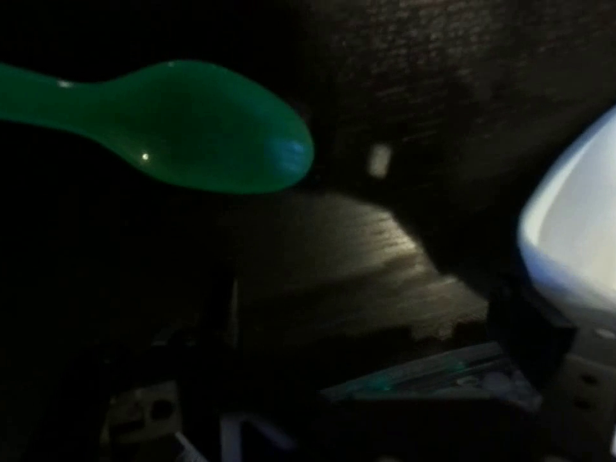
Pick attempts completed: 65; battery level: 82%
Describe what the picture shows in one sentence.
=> A shiny green spoon lies on a dark, wood-grained surface, with part of a smooth white object at the right edge and gripper parts along the dim bottom of the view.
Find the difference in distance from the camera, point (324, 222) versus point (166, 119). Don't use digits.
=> Four centimetres
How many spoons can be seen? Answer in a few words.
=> Just one spoon.
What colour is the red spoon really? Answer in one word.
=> Green
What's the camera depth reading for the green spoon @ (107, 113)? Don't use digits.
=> Eleven centimetres
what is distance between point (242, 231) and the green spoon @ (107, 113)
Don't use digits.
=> Six centimetres
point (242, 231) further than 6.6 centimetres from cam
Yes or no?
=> Yes
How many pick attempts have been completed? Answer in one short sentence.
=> 65 pick attempts have been completed.
